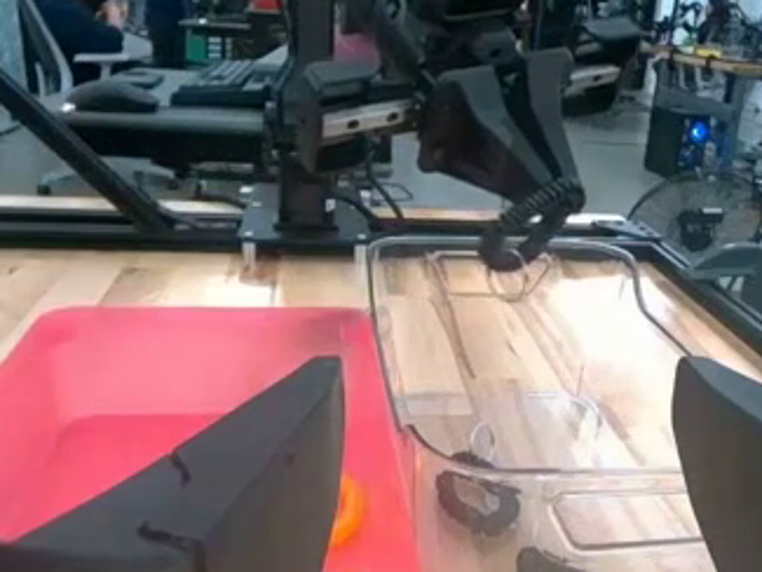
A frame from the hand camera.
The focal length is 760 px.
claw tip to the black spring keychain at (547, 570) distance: 0.286 m
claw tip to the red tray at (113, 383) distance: 0.395 m
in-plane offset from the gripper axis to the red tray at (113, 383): left by 0.204 m, down by 0.168 m
